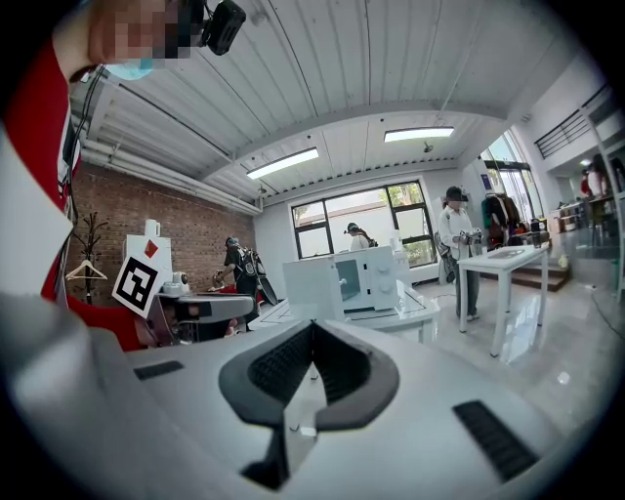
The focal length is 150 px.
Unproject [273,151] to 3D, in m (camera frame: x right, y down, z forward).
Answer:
(-0.663, -1.635, 2.195)

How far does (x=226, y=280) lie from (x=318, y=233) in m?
2.449

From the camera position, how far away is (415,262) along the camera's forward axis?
3220mm

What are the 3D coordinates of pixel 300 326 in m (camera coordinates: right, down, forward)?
(-0.009, 0.054, 0.094)

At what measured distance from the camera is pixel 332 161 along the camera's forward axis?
2.735m

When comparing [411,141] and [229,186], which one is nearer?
[411,141]

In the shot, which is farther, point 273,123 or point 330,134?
point 330,134

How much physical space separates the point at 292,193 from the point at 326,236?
56.11 inches

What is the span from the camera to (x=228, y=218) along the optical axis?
3145mm

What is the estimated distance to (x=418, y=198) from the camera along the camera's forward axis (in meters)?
3.194

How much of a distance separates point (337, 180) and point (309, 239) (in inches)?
65.72

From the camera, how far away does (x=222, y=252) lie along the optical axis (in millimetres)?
2849

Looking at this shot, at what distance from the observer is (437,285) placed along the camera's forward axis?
8.436 feet

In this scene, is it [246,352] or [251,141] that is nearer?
[246,352]

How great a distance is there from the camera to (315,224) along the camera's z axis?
3.820 meters

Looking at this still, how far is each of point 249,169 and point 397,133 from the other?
2559 millimetres

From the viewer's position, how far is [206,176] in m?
2.122

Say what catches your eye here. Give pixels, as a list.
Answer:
- white board [147,255]
